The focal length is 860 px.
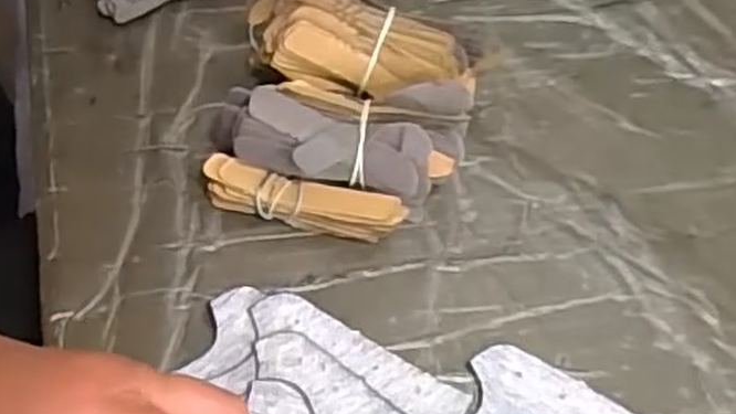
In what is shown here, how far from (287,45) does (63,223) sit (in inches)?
5.70

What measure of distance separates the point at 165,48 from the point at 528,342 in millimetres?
251

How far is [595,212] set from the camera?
46.9 centimetres

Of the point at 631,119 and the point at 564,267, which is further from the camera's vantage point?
the point at 631,119

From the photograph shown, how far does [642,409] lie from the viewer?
418mm

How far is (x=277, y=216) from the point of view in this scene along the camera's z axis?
17.03 inches

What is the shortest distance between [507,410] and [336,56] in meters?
0.191

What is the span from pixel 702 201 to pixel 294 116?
0.724 feet

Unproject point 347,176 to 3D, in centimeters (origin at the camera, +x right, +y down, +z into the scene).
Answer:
(-1.1, -1.5, 42.8)

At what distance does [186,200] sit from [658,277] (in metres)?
0.238

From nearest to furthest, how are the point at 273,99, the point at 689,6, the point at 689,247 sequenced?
the point at 273,99
the point at 689,247
the point at 689,6

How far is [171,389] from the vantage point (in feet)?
0.965

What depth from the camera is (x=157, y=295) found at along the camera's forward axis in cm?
40.4

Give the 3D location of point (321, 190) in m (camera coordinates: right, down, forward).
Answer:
(-0.024, -0.008, 0.433)

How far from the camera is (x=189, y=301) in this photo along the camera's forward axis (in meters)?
0.407

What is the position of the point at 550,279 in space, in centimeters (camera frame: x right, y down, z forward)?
(8.9, 3.6, 44.7)

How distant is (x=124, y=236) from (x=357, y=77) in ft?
0.474

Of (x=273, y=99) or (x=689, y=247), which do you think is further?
(x=689, y=247)

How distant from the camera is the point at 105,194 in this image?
42.9 cm

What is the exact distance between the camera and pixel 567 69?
0.516m

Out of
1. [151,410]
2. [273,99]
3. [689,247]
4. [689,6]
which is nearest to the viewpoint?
[151,410]

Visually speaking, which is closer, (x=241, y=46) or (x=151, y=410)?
(x=151, y=410)

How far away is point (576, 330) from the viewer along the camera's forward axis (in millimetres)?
435
